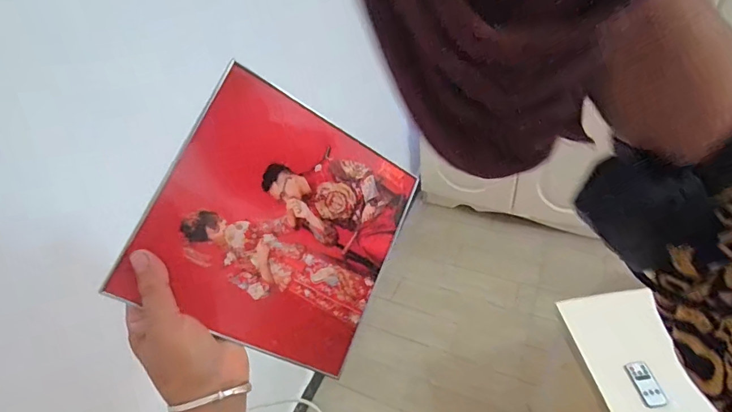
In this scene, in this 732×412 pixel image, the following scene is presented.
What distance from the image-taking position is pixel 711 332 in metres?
0.254

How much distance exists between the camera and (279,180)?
368mm

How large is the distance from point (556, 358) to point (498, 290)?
364mm

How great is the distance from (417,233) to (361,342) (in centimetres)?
52.9

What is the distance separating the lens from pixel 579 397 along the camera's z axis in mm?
1338

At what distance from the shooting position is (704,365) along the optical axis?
0.260 meters

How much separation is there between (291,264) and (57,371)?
1.978ft

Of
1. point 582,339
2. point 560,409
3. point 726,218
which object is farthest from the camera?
point 560,409

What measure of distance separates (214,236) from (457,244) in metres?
1.617

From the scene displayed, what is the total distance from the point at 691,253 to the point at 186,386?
322mm

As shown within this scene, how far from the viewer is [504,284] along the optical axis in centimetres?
172.6

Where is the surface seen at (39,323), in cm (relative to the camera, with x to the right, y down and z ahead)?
(-52.2, 18.9, 70.1)

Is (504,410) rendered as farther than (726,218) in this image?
Yes

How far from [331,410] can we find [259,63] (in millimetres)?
1262

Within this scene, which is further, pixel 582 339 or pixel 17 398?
pixel 582 339

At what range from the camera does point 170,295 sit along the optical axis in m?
0.313

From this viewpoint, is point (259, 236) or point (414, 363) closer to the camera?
point (259, 236)

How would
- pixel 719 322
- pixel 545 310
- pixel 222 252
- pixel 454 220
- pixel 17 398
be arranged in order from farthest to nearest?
pixel 454 220
pixel 545 310
pixel 17 398
pixel 222 252
pixel 719 322

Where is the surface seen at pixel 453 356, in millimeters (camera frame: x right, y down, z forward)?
(320, 549, 1603)

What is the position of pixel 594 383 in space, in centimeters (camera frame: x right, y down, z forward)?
(48.5, 37.7, 92.9)

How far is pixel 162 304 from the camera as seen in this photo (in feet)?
1.009

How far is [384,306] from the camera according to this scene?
173.3 centimetres

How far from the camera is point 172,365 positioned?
30.5 centimetres
